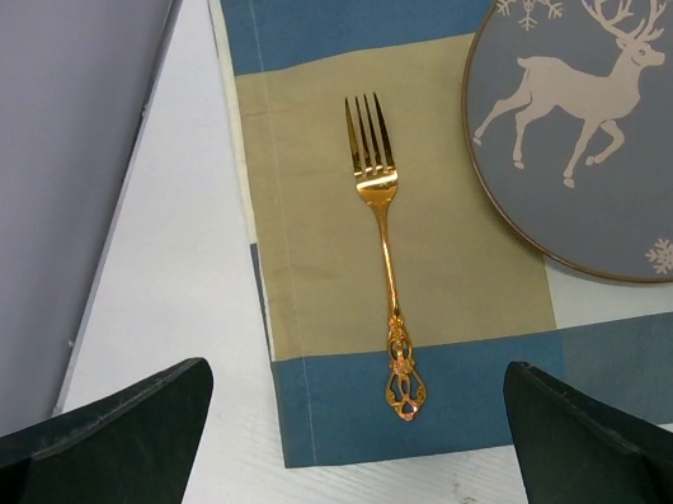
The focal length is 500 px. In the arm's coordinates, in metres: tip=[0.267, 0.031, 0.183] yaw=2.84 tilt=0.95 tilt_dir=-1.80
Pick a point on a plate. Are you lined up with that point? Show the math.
Plate: pixel (625, 123)
Going straight down, the gripper lands at: (393, 355)
Error right in the image ≈ 0.140 m
Error up in the image ≈ 0.141 m
Image right, in the arm's axes = (cos(yaw), sin(yaw)) = (cos(2.84), sin(2.84)) = (-0.955, 0.297)
Image up, in the arm's axes = (-sin(yaw), cos(yaw)) = (-0.297, -0.955)
Move = error right × image right + error up × image up = 0.140 × (-0.955, 0.297) + 0.141 × (-0.297, -0.955) = (-0.176, -0.093) m
Target = tip + move = (0.267, 0.031) + (-0.176, -0.093) = (0.091, -0.062) m
Distance to move = √((-0.176)² + (-0.093)²) = 0.199 m
Lined up (within 0.02 m)? 0.199 ≥ 0.02, so no
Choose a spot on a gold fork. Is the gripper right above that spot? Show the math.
Gold fork: pixel (376, 177)
Going straight down, the gripper lands at: (393, 355)
Error right in the image ≈ -0.011 m
Error up in the image ≈ 0.114 m
Image right, in the arm's axes = (cos(yaw), sin(yaw)) = (cos(2.84), sin(2.84)) = (-0.955, 0.297)
Image up, in the arm's axes = (-sin(yaw), cos(yaw)) = (-0.297, -0.955)
Move = error right × image right + error up × image up = -0.011 × (-0.955, 0.297) + 0.114 × (-0.297, -0.955) = (-0.023, -0.112) m
Target = tip + move = (0.267, 0.031) + (-0.023, -0.112) = (0.244, -0.081) m
Distance to move = √((-0.023)² + (-0.112)²) = 0.114 m
Lined up (within 0.02 m)? 0.114 ≥ 0.02, so no
